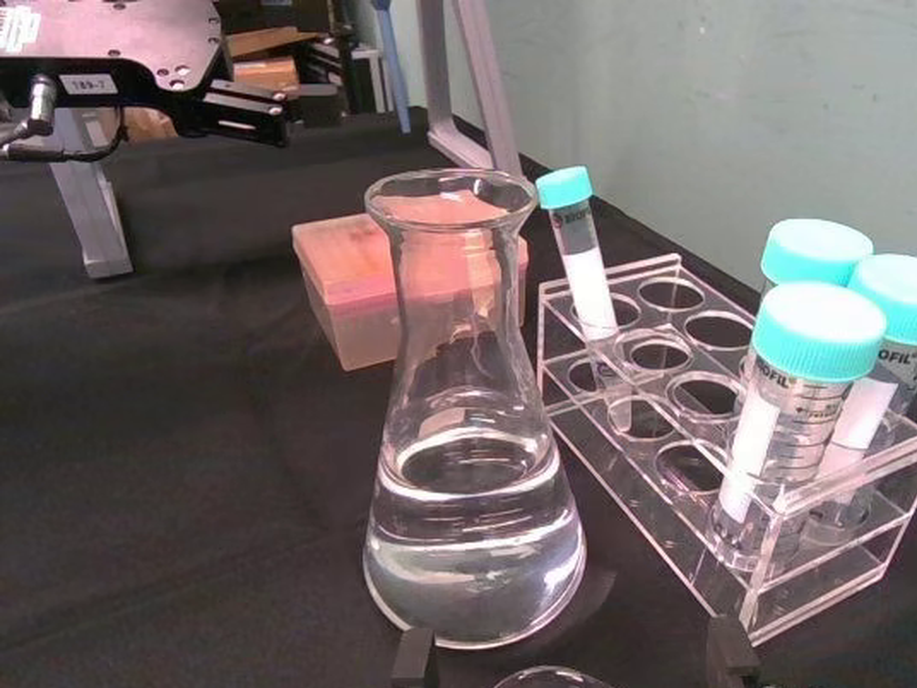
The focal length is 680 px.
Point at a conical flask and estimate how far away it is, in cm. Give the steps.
Position in the image: (473, 539)
Opposite edges: (473, 170), (473, 647)
Size in the image = 647 - 170 = 477 px
True size ≈ 15.5 cm
Depth = focal length × true size / size in the image = 680 × 15.5 / 477 = 22.1 cm
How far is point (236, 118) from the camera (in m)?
0.306
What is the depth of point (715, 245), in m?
0.850
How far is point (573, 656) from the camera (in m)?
0.237
